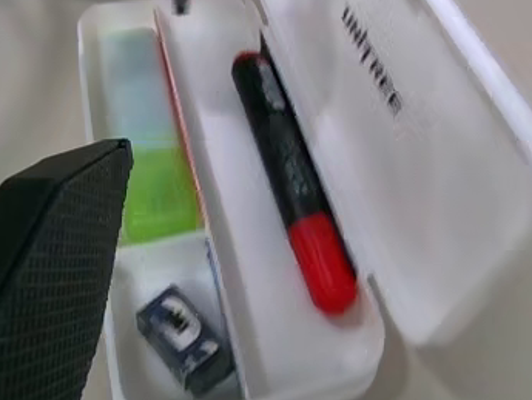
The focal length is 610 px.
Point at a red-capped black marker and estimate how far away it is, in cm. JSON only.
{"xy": [327, 269], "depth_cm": 20.6}
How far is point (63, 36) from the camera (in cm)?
29.0
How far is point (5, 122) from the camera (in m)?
0.252
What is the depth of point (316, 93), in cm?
24.8
